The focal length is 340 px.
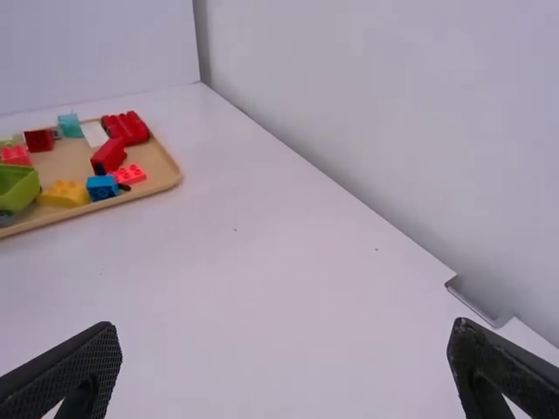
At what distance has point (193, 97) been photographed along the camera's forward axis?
75.9 cm

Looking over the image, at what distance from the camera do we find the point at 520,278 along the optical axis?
0.35 m

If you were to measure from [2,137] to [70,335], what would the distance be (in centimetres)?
38.1

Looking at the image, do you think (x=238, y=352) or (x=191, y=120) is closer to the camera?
(x=238, y=352)

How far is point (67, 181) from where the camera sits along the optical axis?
0.45m

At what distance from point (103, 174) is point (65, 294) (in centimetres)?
20.1

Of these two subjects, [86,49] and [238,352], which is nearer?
[238,352]

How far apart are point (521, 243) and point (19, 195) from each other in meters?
0.56

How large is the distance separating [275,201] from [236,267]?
132 millimetres

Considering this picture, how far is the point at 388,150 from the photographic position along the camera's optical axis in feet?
1.48

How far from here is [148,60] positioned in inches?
29.11

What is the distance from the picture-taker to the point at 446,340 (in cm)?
32.3

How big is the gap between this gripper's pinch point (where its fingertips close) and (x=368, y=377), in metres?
0.23

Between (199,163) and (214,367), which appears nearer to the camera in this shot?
(214,367)

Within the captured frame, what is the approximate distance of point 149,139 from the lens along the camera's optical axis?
1.926 ft

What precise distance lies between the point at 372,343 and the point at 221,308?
5.82 inches

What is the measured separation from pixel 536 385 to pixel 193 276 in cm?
33.9

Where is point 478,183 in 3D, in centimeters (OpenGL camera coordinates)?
(21.1, 3.2, -36.3)

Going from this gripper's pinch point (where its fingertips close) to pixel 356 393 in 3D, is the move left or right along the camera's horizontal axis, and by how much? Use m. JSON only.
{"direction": "right", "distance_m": 0.062}

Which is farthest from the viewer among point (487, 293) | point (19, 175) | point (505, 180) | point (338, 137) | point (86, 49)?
point (86, 49)

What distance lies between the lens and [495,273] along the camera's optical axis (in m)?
0.38

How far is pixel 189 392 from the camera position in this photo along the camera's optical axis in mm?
276

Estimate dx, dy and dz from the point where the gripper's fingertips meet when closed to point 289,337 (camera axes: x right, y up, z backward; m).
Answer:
(0.008, -0.080, -0.223)

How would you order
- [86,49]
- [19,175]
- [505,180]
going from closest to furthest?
[505,180], [19,175], [86,49]

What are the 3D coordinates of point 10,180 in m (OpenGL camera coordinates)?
(-0.341, 0.042, -0.428)

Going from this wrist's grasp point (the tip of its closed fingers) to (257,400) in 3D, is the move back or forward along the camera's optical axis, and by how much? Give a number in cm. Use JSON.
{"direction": "forward", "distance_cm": 17.9}

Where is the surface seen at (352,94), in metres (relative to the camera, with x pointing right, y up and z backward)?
(0.099, 0.165, -0.473)
